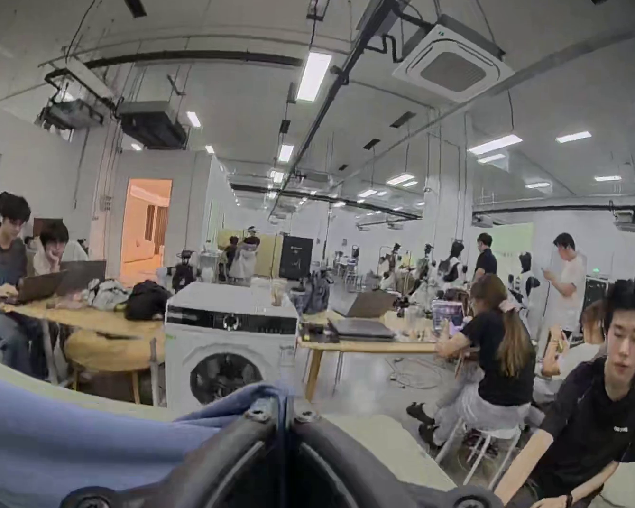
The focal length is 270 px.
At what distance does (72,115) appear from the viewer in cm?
323.6

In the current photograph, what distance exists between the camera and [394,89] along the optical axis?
5.469 metres

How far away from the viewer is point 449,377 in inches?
100.89

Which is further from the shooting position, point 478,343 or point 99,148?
point 99,148

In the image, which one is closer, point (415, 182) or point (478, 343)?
point (478, 343)

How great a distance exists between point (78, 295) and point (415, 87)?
676.5 cm

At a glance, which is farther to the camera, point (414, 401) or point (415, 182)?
point (415, 182)

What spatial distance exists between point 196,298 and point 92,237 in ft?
16.810

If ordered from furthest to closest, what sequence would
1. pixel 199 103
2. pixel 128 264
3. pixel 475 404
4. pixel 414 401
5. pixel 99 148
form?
1. pixel 199 103
2. pixel 128 264
3. pixel 99 148
4. pixel 414 401
5. pixel 475 404

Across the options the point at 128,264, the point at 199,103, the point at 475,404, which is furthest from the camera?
the point at 199,103

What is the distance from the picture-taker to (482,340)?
3.436ft

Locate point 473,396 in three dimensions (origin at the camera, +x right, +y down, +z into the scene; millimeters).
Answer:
(764, 636, 1026)

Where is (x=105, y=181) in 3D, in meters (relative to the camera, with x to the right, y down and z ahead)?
(-4.463, -1.713, 4.458)

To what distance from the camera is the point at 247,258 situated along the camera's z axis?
5.302m

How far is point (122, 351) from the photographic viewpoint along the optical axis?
1.216m

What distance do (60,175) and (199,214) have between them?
324.2 centimetres

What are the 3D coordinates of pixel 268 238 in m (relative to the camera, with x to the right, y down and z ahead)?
(-1.304, -0.427, 7.100)

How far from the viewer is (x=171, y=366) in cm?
100.7

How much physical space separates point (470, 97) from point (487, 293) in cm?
279.3

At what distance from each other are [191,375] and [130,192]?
18.798 ft

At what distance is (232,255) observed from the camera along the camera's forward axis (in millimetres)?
5394

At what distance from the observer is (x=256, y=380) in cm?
112.1

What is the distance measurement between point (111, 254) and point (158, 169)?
217.3cm
